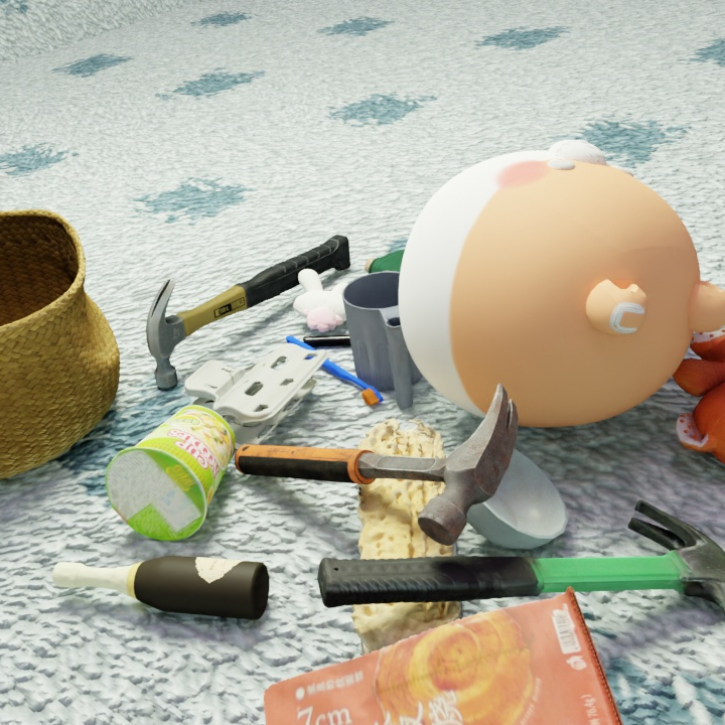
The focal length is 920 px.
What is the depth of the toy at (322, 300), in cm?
112.5
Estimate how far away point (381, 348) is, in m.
0.934
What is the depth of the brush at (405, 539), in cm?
76.0
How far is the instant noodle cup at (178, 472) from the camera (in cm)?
85.9
